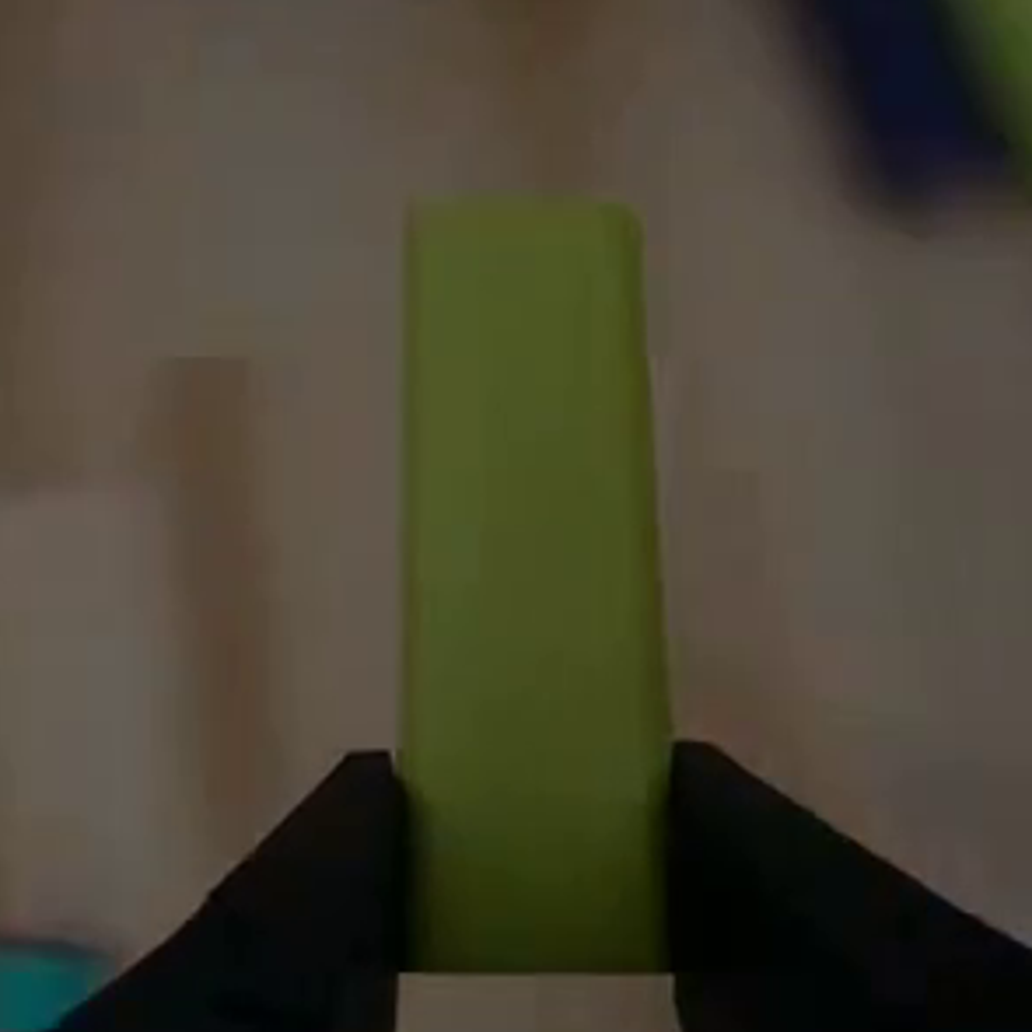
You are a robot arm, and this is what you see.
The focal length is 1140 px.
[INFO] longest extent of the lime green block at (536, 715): 7.0 centimetres
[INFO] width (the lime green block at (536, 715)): 2.2 centimetres
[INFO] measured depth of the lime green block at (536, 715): 9.7 centimetres
